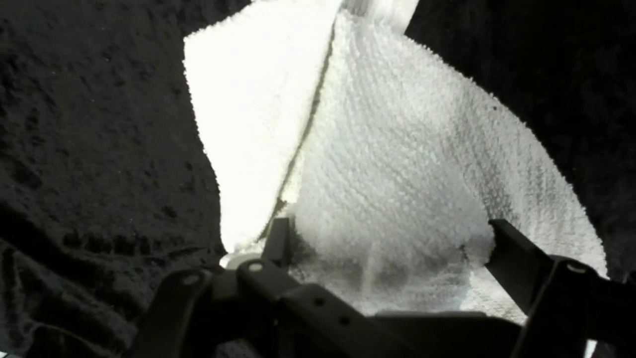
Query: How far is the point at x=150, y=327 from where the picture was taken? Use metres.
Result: roughly 0.09 m
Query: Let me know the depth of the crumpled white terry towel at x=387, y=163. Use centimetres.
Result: roughly 15 cm
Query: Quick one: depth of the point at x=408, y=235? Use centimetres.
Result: roughly 15 cm
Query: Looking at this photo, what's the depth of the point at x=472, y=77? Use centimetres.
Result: roughly 17 cm
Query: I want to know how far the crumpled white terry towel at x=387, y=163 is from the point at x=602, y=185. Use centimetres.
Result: roughly 12 cm
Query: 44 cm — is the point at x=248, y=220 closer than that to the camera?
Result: yes
